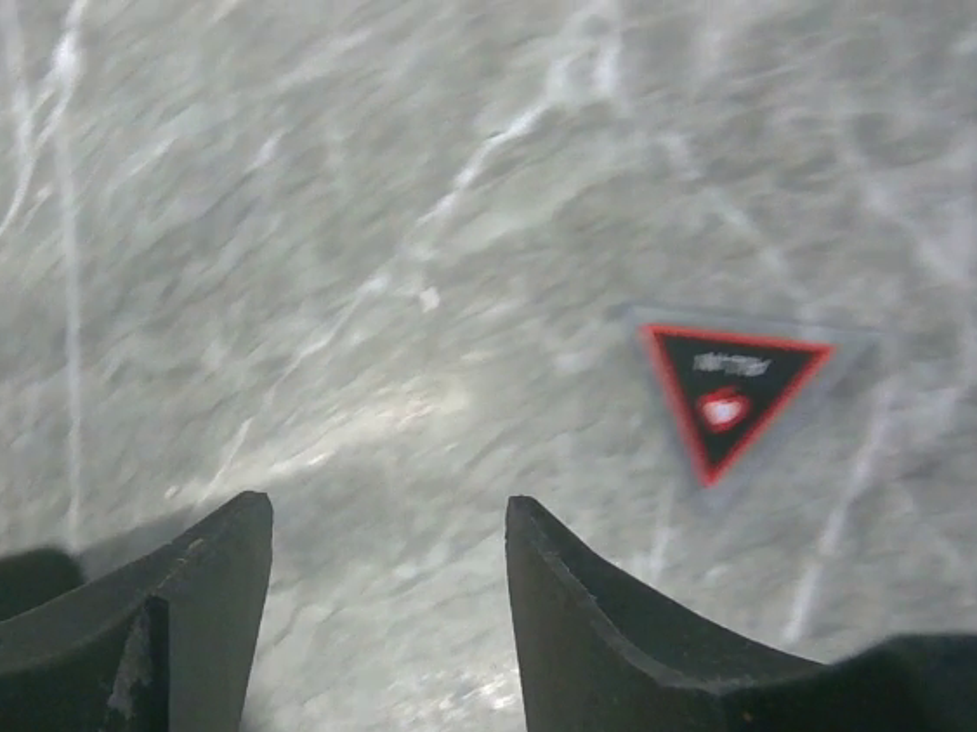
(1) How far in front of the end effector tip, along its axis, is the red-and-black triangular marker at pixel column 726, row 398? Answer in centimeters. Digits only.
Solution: 6.4
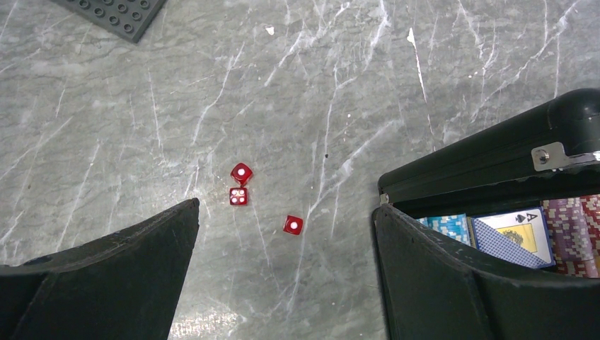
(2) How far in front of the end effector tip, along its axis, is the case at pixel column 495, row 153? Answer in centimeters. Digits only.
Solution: 2.4
